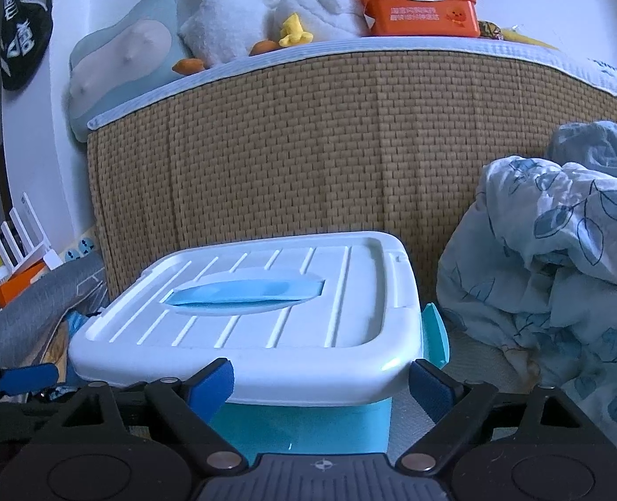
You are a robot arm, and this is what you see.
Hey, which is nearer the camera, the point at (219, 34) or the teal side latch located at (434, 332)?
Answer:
teal side latch located at (434, 332)
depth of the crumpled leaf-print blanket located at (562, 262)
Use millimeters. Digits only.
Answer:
228
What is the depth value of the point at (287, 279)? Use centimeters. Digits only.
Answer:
24.3
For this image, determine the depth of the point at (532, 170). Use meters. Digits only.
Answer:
0.263
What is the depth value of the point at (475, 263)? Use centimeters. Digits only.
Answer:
34.0
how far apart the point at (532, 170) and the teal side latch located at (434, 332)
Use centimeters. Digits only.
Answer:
19.5
